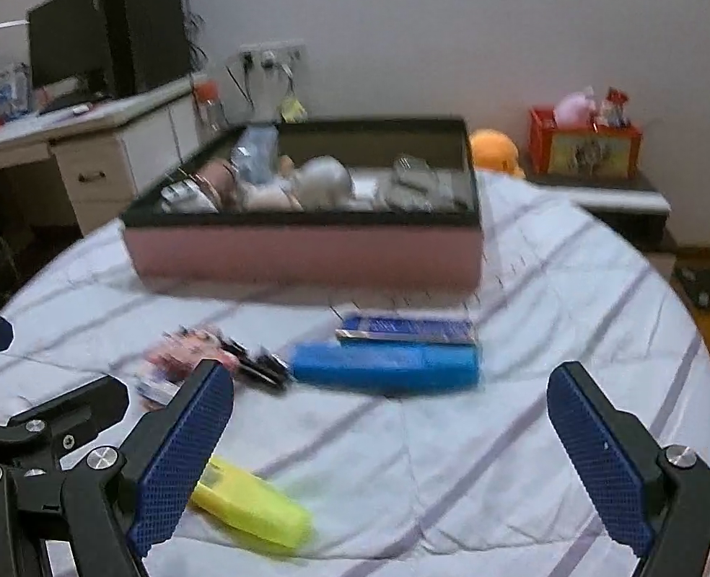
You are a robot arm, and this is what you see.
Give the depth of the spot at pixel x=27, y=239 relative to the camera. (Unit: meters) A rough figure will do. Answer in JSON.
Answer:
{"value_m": 2.0}
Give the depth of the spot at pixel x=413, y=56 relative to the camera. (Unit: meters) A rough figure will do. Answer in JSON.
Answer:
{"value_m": 1.2}
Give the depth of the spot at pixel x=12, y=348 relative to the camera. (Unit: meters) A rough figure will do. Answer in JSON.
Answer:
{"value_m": 0.3}
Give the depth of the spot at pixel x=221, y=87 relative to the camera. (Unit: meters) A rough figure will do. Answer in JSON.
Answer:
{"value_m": 1.4}
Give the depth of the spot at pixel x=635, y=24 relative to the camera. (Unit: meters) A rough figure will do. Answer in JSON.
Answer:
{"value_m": 1.0}
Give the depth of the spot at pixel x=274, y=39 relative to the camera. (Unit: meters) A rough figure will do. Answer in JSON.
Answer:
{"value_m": 1.3}
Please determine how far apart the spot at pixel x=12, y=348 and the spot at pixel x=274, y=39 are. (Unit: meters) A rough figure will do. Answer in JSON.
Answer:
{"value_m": 1.3}
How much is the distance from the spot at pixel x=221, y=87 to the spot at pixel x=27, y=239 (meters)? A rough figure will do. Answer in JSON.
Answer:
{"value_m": 1.6}
